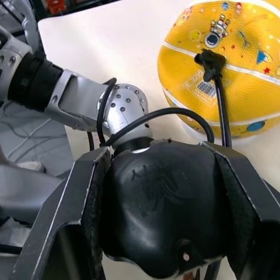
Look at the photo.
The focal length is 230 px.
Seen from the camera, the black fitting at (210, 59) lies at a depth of 23.4 centimeters.
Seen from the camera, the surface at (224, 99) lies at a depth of 21.3 centimeters.
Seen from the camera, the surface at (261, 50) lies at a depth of 19.9 centimeters.
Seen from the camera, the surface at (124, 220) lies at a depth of 6.9 centimeters.
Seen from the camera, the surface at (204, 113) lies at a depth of 25.1 centimeters.
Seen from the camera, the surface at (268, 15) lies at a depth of 19.4 centimeters.
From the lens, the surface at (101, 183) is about 8.1 centimeters away.
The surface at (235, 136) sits 25.2 centimeters from the camera.
